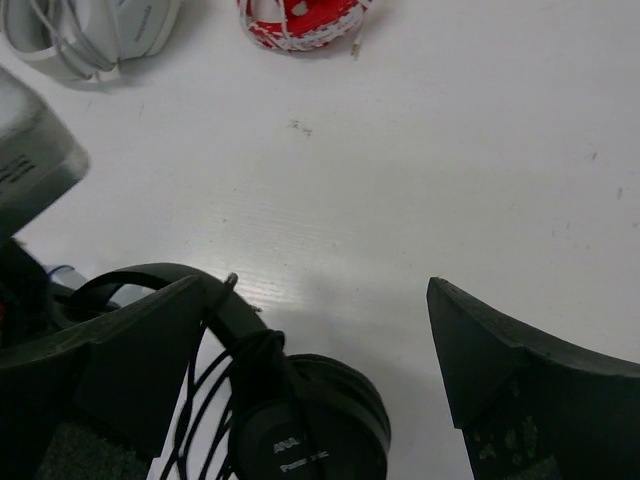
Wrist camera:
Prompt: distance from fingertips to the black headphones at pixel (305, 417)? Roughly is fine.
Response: ~2 inches.

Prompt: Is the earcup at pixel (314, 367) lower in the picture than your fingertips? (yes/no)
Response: Yes.

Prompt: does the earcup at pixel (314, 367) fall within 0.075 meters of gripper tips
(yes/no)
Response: Yes.

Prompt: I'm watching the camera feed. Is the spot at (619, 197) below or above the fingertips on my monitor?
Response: Above.

